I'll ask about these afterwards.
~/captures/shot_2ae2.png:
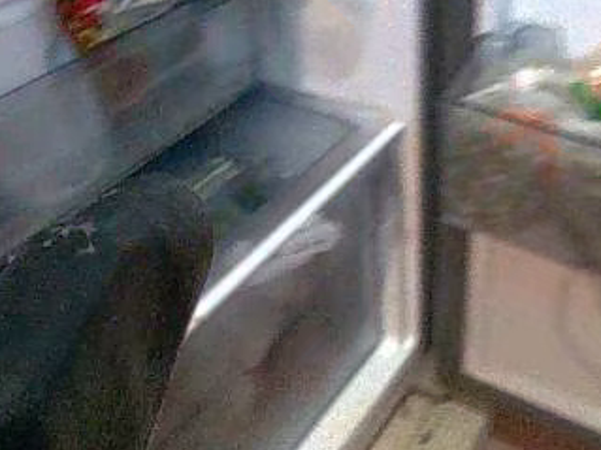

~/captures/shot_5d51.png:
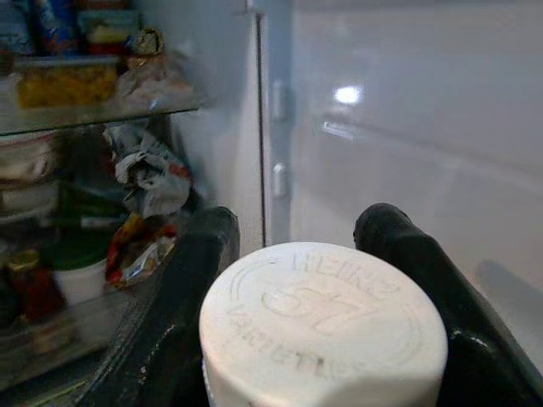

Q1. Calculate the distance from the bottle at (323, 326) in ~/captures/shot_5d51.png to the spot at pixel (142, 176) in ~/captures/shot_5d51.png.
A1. 51.5 centimeters.

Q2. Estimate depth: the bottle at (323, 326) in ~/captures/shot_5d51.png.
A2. 5.5 centimeters.

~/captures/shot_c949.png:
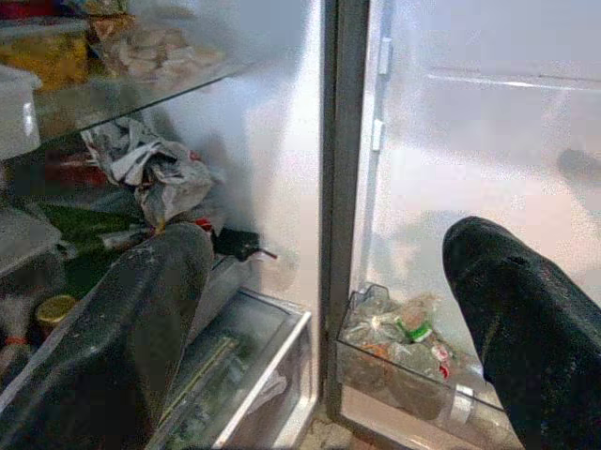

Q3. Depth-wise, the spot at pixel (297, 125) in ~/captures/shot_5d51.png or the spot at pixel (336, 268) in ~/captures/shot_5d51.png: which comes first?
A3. The spot at pixel (336, 268) in ~/captures/shot_5d51.png.

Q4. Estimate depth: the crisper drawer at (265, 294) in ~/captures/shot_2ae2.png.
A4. 53.8 centimeters.

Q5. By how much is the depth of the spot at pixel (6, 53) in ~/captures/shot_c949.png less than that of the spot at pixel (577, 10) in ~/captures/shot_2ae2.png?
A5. 9.0 centimeters.

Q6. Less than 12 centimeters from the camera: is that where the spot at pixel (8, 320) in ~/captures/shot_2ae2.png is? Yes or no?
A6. Yes.

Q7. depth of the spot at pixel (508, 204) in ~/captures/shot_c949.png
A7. 40.1 centimeters.

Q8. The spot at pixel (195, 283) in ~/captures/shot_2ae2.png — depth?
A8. 9.8 centimeters.

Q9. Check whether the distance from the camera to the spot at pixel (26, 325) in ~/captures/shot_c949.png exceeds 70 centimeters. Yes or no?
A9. No.

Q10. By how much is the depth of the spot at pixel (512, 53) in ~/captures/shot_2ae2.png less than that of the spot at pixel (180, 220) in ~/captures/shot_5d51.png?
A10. 9.0 centimeters.

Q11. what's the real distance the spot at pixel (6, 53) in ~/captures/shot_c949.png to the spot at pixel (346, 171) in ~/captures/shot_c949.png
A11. 37.0 centimeters.

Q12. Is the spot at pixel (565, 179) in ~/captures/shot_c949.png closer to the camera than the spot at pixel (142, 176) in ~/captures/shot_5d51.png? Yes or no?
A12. Yes.

